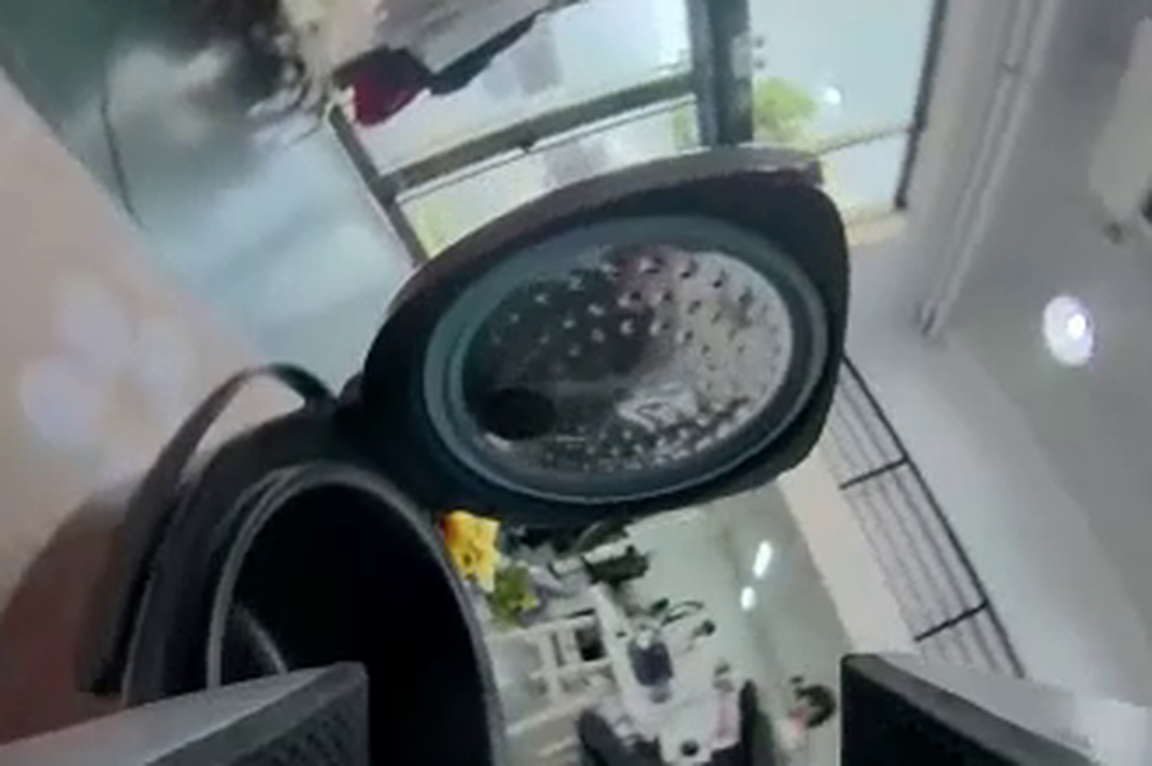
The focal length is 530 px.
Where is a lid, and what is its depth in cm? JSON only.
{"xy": [628, 348], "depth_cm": 28.8}
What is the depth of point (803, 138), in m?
3.845
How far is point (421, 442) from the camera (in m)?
0.301
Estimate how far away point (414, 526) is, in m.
0.310
